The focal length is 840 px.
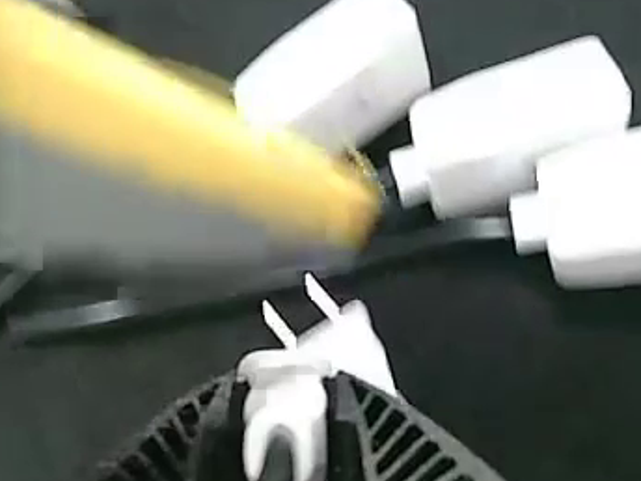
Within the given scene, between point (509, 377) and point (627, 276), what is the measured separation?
36 mm

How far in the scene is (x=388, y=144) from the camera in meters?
0.232

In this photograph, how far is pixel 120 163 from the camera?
9.8 cm

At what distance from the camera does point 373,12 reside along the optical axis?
0.719 feet

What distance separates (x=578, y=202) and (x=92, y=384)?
0.128 m

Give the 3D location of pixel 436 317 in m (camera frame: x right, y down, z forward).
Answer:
(0.028, 0.019, 0.204)

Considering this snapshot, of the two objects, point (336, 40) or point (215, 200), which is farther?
point (336, 40)

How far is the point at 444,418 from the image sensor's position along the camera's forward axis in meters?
0.192

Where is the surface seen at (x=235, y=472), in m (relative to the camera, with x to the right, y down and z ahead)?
(-0.012, 0.032, 0.117)

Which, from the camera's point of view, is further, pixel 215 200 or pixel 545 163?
pixel 545 163

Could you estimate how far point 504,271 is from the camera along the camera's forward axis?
0.206 metres

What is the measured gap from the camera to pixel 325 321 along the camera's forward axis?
210 millimetres

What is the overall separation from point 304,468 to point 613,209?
0.104 metres

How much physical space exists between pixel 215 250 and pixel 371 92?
0.120 m

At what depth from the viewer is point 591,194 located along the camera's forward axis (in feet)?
0.632

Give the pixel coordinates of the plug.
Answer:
[319, 342]

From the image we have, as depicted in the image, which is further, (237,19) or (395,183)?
(237,19)

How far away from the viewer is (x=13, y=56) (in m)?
0.090
